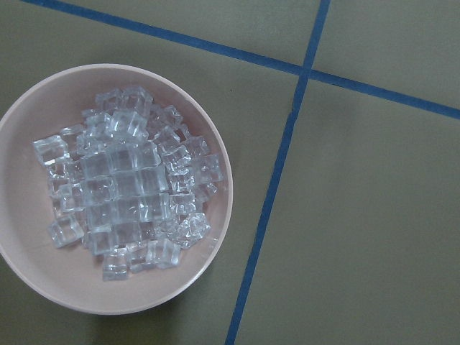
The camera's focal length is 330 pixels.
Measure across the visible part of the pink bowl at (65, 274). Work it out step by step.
True size ≈ 19.9 cm
Edges: (116, 65), (116, 313)
Apparent size = 313 - 65 = 248 px
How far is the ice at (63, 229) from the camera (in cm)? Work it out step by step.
True size ≈ 2.6 cm
Edges: (59, 218), (70, 243)
Apparent size = √((70 - 59)² + (243 - 218)²) = 27 px
Depth = focal length · true size / apparent size = 330 · 2.6 / 27 = 31.8 cm
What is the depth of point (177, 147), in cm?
30.6
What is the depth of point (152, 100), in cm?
30.2
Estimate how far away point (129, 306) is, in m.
0.274
